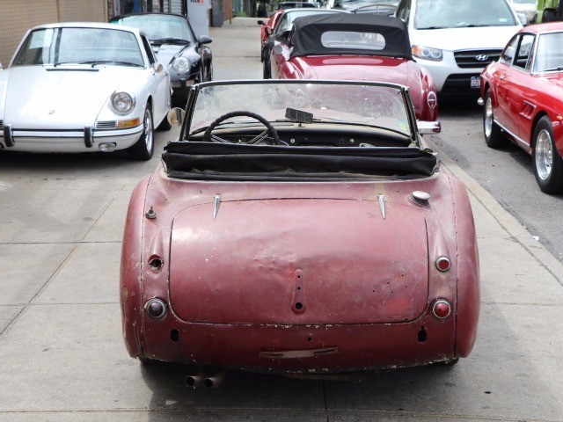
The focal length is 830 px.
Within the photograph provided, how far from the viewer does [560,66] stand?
8.76 meters

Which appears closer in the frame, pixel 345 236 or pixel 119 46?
pixel 345 236

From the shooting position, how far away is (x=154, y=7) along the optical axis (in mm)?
27544

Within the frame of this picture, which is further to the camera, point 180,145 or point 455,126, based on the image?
point 455,126

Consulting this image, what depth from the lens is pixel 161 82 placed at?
34.8 ft

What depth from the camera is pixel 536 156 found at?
323 inches

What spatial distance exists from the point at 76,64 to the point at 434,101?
4.20 metres

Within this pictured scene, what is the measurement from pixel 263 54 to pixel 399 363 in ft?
48.2

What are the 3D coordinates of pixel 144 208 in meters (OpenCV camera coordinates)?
(-0.64, -0.01, 3.89)

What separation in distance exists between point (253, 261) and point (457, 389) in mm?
1286

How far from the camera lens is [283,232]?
360 cm

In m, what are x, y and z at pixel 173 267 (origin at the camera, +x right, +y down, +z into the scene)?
(-0.46, 0.24, 3.54)

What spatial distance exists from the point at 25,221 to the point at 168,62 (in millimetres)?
6167

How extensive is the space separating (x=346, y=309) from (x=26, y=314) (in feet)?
7.89

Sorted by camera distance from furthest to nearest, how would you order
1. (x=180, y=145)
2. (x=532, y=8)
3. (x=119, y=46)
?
(x=532, y=8), (x=119, y=46), (x=180, y=145)

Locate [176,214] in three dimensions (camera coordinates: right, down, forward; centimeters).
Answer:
(-48, 1, 382)

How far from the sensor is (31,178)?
8.61 metres

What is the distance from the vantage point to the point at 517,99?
8.81 metres

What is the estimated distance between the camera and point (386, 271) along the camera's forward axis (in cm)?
349

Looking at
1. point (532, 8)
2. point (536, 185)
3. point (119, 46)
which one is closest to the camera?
point (536, 185)

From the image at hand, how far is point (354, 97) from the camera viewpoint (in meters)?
5.26

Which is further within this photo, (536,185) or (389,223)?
(536,185)

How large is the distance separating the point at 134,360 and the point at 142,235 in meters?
0.93
